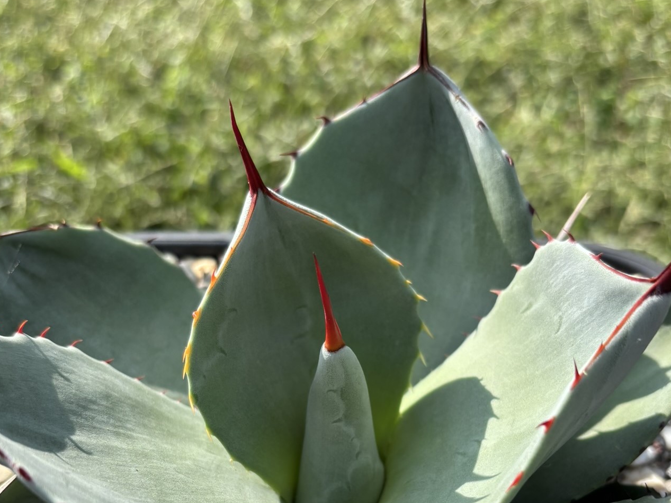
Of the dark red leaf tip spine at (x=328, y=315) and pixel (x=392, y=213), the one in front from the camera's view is the dark red leaf tip spine at (x=328, y=315).
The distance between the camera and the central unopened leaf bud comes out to 37.5 centimeters.
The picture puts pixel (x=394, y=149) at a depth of 41.8 centimeters.
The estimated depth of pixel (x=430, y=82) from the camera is 40.9 centimeters.
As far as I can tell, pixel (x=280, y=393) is 39.2 centimeters from the camera.
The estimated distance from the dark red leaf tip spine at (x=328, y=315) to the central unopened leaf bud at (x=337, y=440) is 4.4 centimeters.
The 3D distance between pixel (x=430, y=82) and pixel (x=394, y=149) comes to 2.3 centimeters.
